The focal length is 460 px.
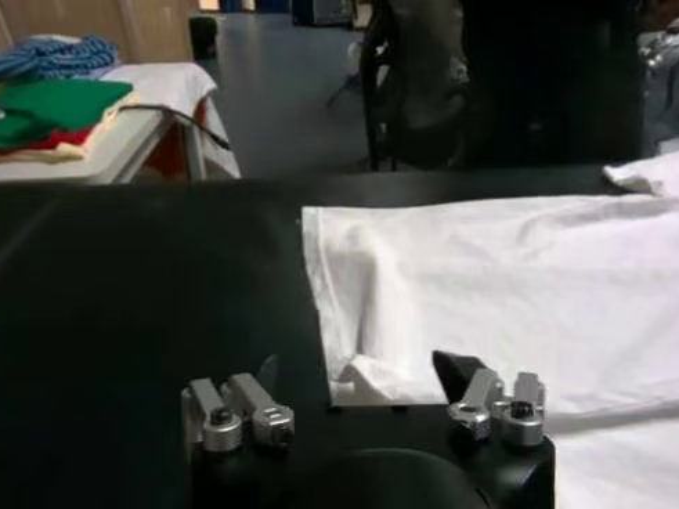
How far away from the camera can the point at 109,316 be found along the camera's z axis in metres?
0.356

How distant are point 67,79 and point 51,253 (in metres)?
0.584

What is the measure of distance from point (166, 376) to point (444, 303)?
8.10 inches

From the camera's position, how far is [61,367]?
1.034ft

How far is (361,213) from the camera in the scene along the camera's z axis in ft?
1.475

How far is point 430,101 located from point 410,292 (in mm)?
1262

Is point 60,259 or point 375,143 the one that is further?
point 375,143

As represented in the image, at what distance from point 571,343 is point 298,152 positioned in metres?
2.410

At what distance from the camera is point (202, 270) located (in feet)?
1.301

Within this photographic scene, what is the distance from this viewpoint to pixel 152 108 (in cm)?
76.9

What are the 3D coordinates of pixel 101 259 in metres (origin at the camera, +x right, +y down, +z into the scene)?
(-0.218, 0.004, 0.414)

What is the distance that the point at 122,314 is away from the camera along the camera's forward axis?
357mm

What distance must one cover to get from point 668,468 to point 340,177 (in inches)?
15.41

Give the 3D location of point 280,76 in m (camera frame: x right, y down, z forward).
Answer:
(-0.508, -1.519, 3.881)

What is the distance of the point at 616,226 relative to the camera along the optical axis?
422 mm

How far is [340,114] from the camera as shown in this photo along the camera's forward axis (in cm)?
306.8

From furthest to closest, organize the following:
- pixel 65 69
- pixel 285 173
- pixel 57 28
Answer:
pixel 285 173, pixel 57 28, pixel 65 69

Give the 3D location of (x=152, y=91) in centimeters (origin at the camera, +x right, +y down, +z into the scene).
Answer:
(-34.0, -29.6, 82.5)

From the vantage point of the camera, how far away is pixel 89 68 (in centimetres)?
90.4

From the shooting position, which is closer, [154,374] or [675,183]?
[154,374]

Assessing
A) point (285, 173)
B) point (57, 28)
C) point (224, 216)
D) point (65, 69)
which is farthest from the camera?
point (285, 173)

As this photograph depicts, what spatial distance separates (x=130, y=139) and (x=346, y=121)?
2.442 meters

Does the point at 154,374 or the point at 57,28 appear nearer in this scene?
the point at 154,374
